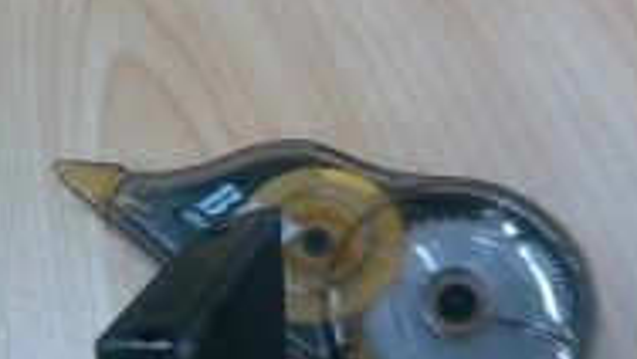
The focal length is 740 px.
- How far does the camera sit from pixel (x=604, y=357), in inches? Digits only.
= 5
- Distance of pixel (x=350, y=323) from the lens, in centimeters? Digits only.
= 13
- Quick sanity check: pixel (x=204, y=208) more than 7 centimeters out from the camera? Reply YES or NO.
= YES
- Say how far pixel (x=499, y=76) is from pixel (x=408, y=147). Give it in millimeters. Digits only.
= 29
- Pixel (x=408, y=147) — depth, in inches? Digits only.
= 6
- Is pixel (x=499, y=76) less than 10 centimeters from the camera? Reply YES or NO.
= NO
